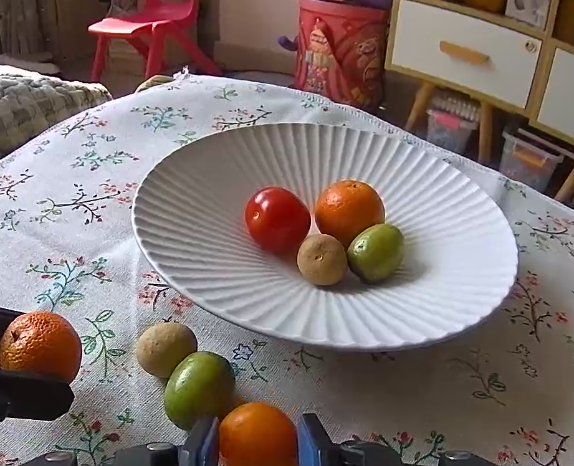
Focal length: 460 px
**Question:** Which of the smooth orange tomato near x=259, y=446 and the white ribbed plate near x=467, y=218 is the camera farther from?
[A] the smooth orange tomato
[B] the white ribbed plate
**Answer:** [B]

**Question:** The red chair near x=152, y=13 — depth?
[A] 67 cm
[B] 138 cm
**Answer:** [B]

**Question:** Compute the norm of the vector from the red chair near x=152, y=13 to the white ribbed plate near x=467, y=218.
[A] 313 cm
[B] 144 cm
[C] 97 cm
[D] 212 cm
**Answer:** [B]

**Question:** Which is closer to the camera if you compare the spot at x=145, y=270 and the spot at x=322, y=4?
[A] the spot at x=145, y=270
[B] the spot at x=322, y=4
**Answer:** [A]

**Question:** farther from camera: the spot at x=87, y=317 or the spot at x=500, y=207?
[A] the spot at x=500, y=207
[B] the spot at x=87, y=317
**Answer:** [A]

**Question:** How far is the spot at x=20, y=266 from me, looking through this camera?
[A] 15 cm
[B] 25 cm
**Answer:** [B]

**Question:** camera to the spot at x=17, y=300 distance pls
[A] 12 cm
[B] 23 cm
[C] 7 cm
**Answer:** [B]

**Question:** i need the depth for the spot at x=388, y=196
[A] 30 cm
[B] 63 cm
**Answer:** [A]

